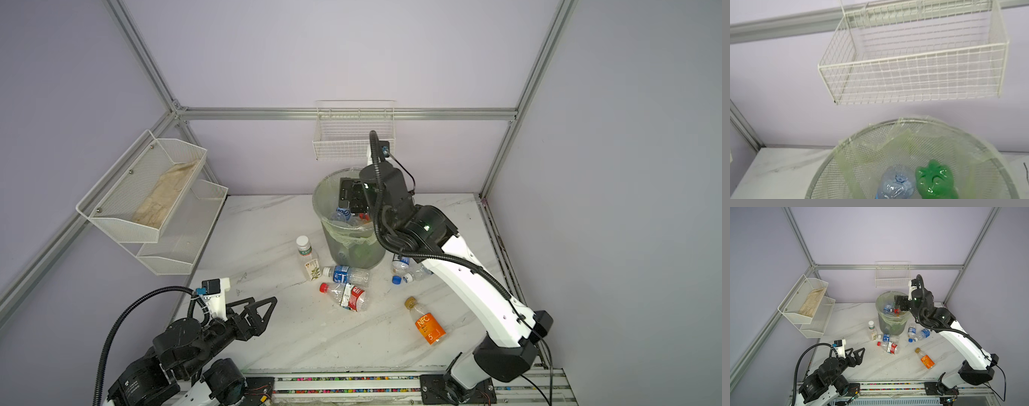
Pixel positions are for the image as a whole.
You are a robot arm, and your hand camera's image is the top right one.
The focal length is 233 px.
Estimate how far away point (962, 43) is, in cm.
45.8
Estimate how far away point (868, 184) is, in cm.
42.4
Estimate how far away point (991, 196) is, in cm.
29.5
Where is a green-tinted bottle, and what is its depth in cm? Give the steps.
Location: (934, 182)
Opposite edges: (918, 191), (954, 182)
Apparent size = √((954 − 918)² + (191 − 182)²) = 37 px
Physical size ≈ 6.0 cm
Distance from the camera = focal length × physical size / apparent size = 233 × 6.0 / 37 = 37.8 cm
